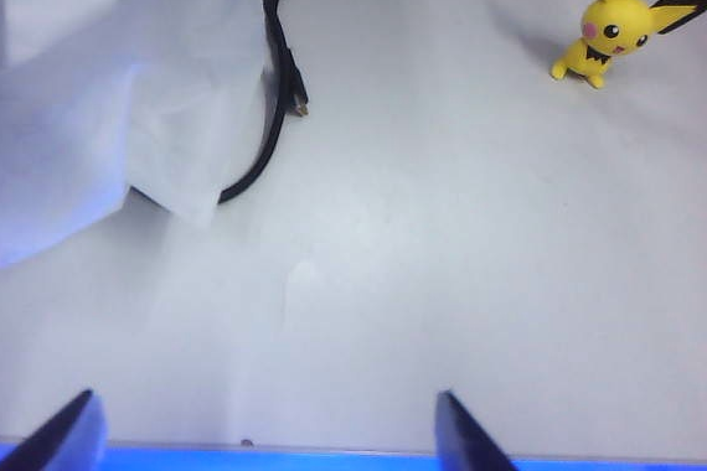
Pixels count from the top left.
**Which way must you shift to be aligned with the yellow doll: left or right?**
right

**How far above or below the gripper's pointing line is the yellow doll in the wrist camera image? I need it in cm. Use signs: + is down.**
-1.0

